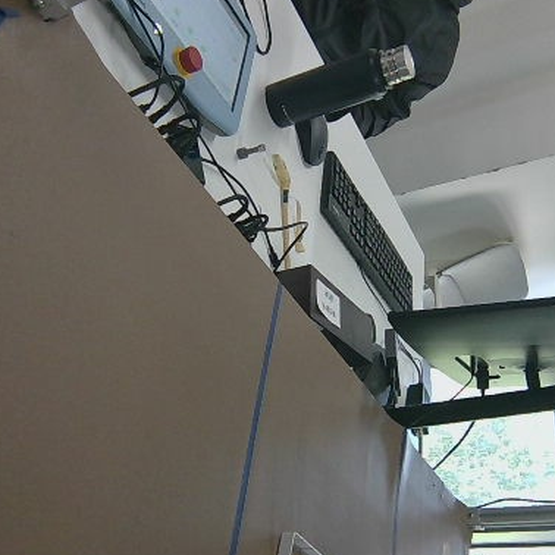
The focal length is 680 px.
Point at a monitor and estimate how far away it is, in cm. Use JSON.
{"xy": [193, 9], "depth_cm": 85.3}
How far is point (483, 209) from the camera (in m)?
2.40
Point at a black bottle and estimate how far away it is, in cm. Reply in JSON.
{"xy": [356, 80], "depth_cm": 101.0}
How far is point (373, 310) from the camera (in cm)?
135.1
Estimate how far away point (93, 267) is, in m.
0.51
